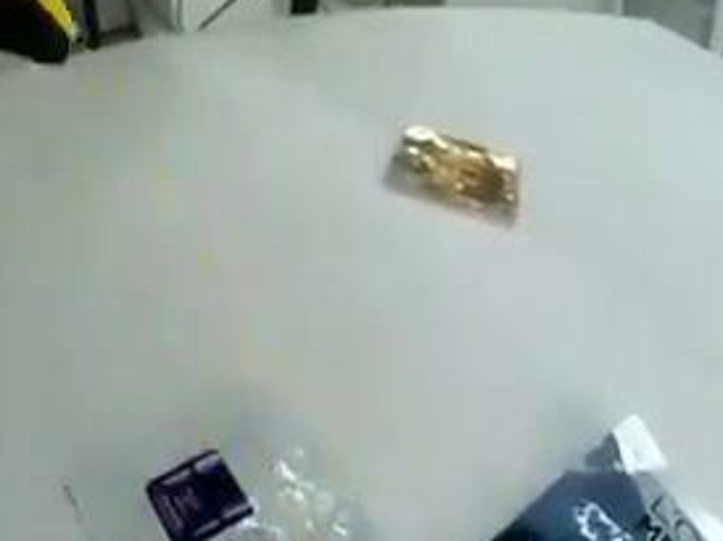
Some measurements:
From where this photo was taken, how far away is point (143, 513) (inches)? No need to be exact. Its depth is about 5 inches.
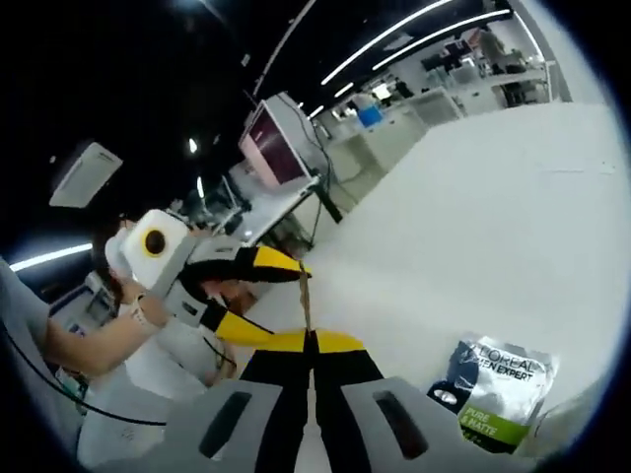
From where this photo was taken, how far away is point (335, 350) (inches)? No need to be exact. Its depth is about 3 inches.
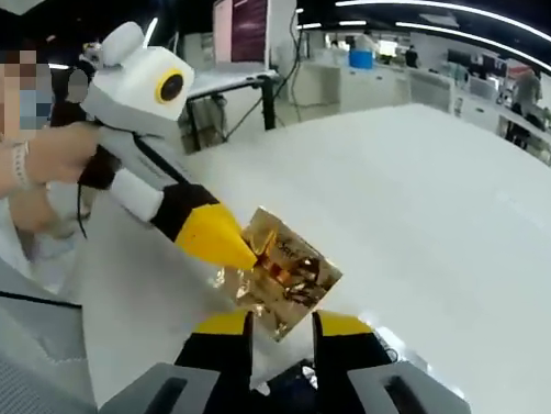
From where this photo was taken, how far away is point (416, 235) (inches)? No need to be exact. Its depth is about 9 inches.
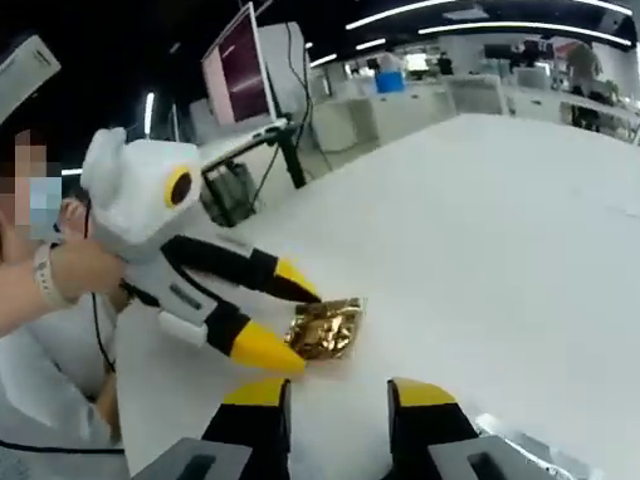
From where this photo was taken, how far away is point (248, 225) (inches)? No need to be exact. Its depth is about 17 inches.
